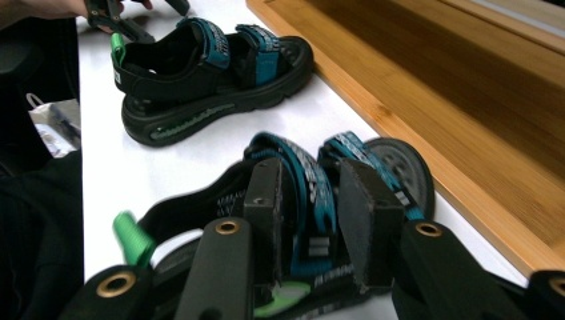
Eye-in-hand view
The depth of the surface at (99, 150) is 277 mm.
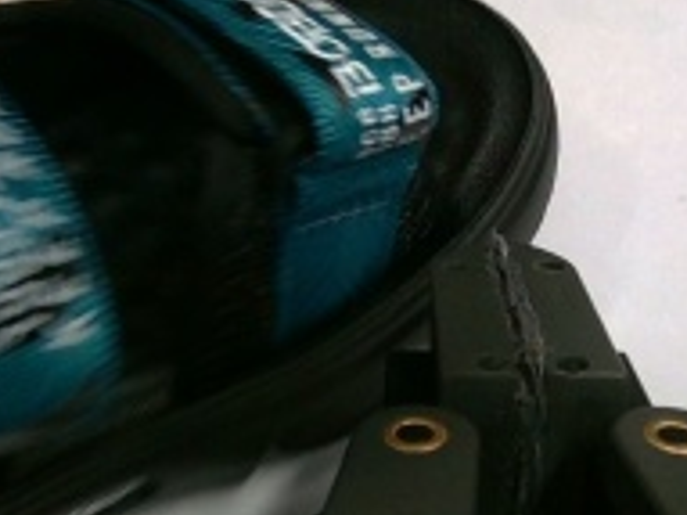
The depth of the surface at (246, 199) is 102 mm.
